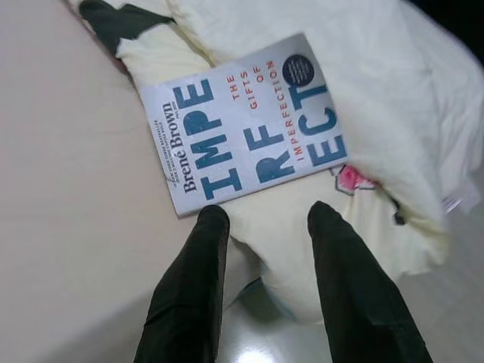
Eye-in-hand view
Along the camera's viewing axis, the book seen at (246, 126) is 331 mm out.
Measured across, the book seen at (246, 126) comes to 189 mm.
